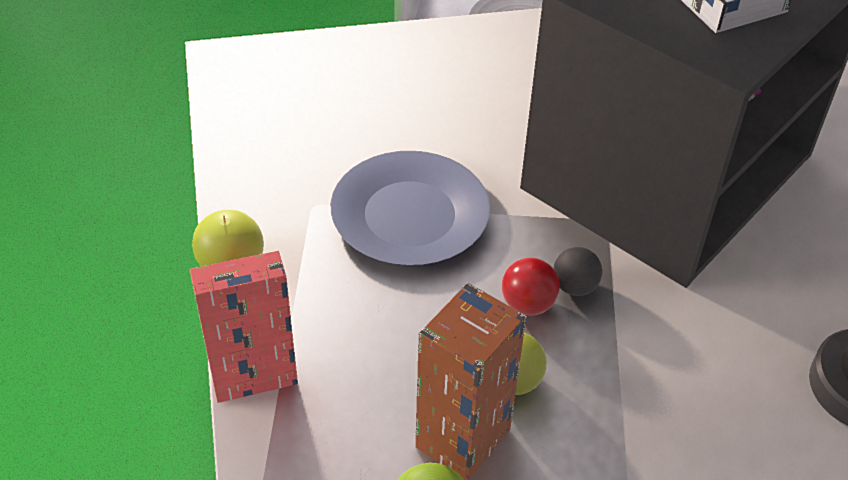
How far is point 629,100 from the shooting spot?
3.955ft

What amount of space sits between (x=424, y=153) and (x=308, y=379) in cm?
37.0

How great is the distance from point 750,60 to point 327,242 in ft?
1.76

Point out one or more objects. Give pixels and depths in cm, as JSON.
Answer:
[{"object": "plate", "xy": [410, 207], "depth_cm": 139.0}]

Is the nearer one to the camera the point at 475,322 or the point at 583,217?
the point at 475,322

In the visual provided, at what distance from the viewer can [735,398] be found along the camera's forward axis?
1.21 metres

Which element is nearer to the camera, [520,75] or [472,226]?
[472,226]

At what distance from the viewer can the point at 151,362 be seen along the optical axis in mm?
2261

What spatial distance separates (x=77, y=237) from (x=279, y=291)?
1.54 m

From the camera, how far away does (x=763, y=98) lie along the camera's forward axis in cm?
131.3

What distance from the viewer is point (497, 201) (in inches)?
55.37

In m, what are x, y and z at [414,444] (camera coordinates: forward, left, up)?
(1.160, 0.010, -0.215)

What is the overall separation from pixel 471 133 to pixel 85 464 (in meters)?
1.09

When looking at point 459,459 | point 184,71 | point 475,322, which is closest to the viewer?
point 475,322

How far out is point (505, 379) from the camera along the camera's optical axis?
107.0 cm

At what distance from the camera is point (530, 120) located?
133.5cm

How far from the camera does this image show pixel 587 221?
1369mm

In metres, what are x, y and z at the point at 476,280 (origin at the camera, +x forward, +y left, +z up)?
(1.315, -0.063, -0.048)
